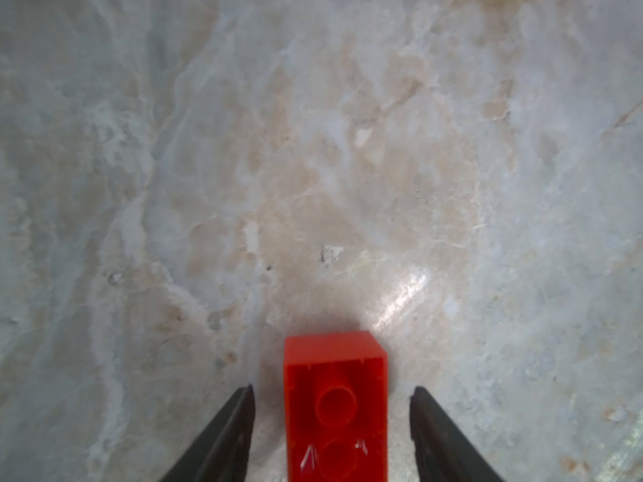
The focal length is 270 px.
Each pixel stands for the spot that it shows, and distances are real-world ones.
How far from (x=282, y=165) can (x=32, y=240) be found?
8.4cm

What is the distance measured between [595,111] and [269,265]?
0.489 feet

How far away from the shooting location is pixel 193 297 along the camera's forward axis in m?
0.097

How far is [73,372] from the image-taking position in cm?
9.4

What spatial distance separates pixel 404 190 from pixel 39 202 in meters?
0.124

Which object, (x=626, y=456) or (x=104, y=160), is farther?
(x=626, y=456)

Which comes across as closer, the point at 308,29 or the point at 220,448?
the point at 220,448

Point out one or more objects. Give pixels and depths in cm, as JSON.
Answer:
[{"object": "red brick", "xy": [334, 417], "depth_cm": 8.3}, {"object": "table", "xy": [328, 167], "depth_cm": 10.1}]

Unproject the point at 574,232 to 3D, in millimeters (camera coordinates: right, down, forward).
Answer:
(109, -3, 113)

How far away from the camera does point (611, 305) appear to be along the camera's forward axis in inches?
4.58

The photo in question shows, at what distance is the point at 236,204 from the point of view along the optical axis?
0.098m

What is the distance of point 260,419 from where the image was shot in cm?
10.1

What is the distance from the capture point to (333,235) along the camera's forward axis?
4.01 inches

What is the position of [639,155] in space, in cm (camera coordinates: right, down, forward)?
(14.0, -3.5, 11.5)

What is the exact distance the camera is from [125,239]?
94 mm

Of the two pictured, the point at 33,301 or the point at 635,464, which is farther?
the point at 635,464

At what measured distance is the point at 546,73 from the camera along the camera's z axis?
4.28 inches

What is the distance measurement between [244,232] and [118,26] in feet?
0.242
